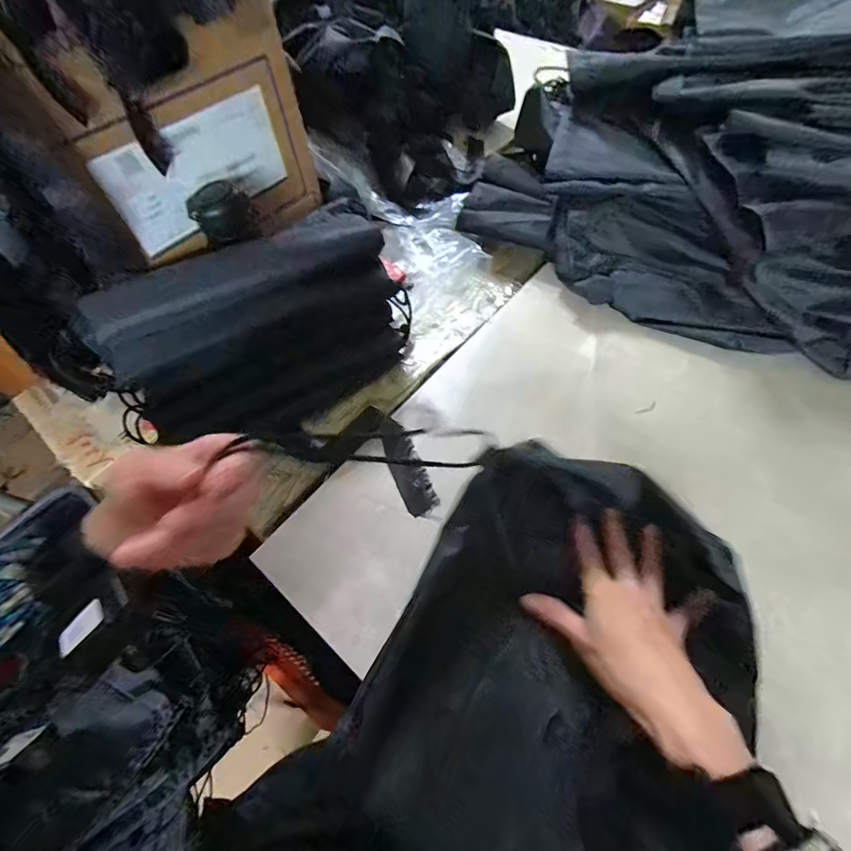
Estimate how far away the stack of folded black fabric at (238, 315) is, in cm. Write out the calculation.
Endpoints: (115, 389), (399, 288)
True size ≈ 33.4 cm
Size in pixels = √((399 - 115)² + (389 - 288)²) = 301 px
Focal length ≈ 400 px
Depth = focal length · true size / size in pixels = 400 · 33.4 / 301 = 44.4 cm
